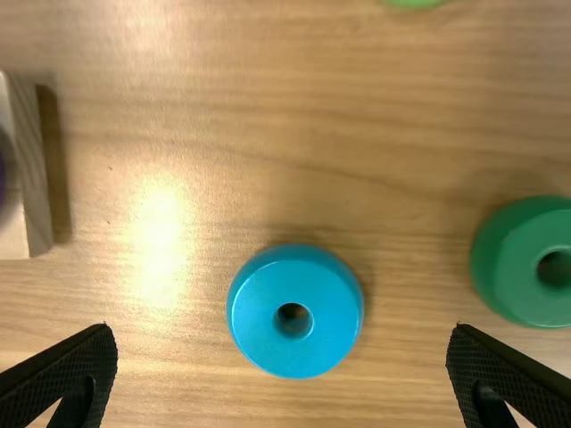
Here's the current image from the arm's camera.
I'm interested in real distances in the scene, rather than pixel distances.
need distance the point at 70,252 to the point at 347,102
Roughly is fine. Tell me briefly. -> It comes to 157 millimeters.
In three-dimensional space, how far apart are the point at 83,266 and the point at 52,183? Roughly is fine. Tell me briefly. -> approx 45 millimeters
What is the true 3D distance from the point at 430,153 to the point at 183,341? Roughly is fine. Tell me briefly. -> I get 153 millimeters.
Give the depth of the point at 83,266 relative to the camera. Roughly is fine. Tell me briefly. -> It's roughly 178 millimeters from the lens.
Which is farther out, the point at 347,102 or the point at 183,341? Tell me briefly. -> The point at 183,341 is further away.
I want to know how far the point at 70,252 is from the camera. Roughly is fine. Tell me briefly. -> Looks like 178 millimeters.
